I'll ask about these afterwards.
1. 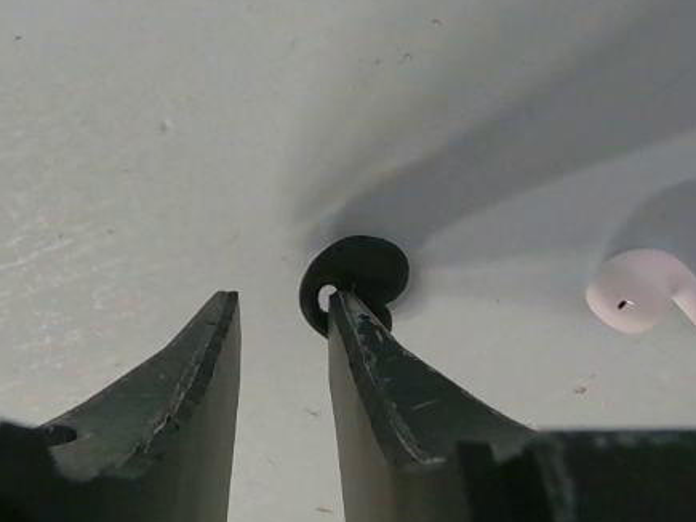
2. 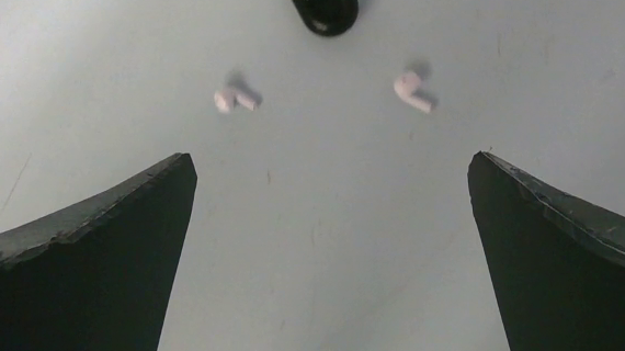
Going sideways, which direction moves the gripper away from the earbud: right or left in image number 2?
Left
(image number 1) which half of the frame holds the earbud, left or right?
Right
